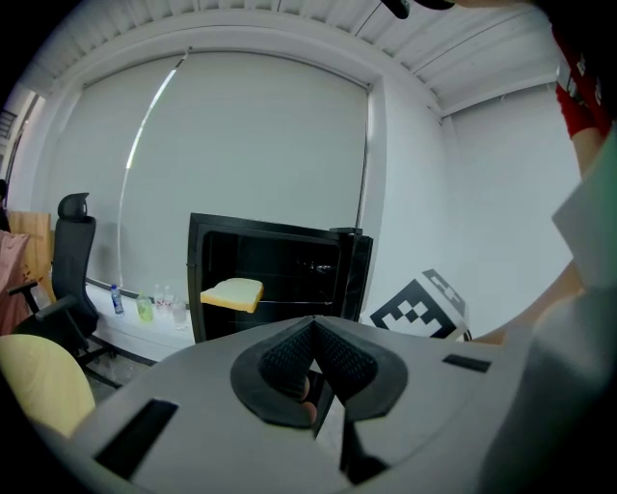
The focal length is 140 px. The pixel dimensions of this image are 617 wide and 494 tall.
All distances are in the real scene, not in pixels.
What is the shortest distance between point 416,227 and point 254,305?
3.749ft

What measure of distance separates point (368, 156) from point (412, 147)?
0.392m

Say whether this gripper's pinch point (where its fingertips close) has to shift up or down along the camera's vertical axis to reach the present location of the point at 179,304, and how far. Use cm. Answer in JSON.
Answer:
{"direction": "down", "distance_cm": 29.6}

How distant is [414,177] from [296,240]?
1.135m

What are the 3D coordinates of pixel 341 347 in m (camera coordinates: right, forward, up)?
(0.018, 0.076, -0.061)

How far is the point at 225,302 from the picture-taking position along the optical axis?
0.243 meters

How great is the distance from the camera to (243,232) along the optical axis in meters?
0.289

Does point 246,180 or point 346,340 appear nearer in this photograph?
point 346,340

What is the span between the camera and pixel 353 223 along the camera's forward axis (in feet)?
3.529

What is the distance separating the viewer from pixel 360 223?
108.9 centimetres

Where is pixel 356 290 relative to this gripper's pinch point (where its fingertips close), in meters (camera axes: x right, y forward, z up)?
(0.098, 0.220, -0.056)

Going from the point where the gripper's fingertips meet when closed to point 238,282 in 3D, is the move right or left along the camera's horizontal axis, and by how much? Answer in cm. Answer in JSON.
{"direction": "left", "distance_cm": 19.1}

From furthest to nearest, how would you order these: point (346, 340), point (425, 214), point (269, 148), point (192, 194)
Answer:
point (425, 214) > point (269, 148) > point (192, 194) > point (346, 340)

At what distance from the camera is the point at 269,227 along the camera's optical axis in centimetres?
30.4

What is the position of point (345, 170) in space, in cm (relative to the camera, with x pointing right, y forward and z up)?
(25.4, 100.2, 55.3)

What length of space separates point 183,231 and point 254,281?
737 mm

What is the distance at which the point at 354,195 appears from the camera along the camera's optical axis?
105.0 centimetres

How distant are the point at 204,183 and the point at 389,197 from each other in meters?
1.174

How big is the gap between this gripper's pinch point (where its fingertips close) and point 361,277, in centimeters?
24.2

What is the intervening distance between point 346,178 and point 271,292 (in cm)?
91.7

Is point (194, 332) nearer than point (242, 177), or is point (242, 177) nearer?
point (194, 332)

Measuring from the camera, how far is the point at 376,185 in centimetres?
94.8

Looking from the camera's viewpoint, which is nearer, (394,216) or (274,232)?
(274,232)

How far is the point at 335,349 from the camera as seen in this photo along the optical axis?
0.081 meters

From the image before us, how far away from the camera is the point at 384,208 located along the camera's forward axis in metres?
0.875

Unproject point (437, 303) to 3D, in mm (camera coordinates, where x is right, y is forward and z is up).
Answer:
(97, 88, -45)

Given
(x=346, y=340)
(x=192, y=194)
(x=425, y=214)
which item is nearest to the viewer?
(x=346, y=340)
